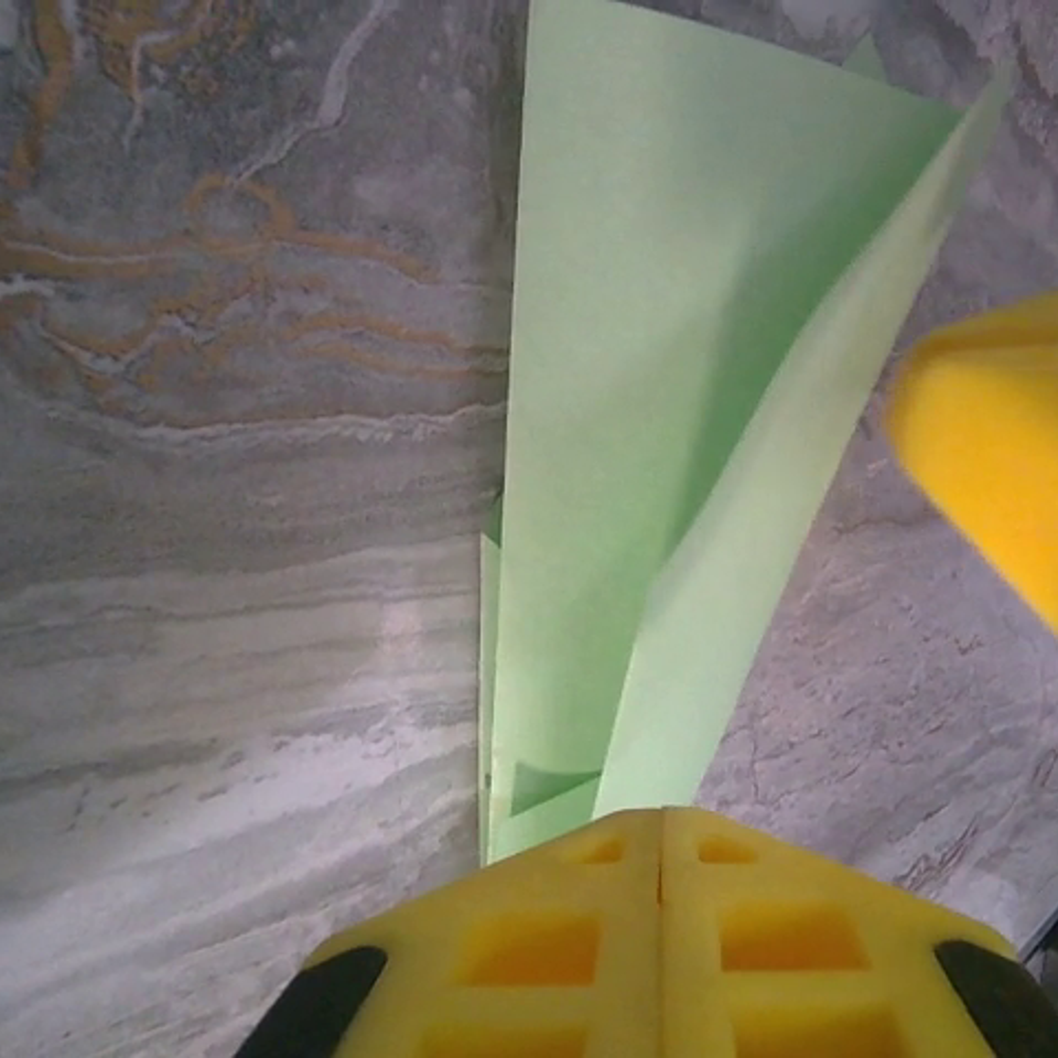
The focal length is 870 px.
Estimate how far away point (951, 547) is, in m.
0.196
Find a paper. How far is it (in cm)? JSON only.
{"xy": [735, 203], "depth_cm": 12.4}
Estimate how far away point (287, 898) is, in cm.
10.8
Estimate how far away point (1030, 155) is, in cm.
17.6
